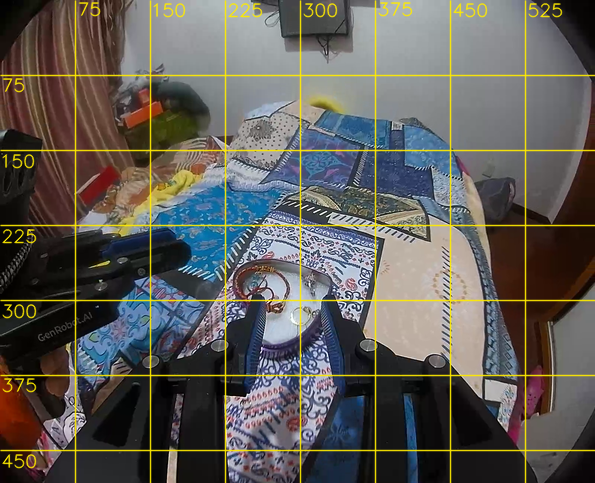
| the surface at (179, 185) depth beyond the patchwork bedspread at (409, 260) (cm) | 34.7 |
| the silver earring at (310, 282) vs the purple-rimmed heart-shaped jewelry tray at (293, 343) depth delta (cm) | 4.9 |
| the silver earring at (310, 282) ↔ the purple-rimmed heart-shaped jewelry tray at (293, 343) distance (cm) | 7.0 |
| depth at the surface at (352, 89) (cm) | 111.6 |
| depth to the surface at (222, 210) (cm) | 37.7 |
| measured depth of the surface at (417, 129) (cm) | 60.0 |
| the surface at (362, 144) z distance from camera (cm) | 63.0 |
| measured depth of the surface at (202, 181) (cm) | 58.8 |
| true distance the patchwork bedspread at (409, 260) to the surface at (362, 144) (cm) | 48.5 |
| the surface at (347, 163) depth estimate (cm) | 54.5 |
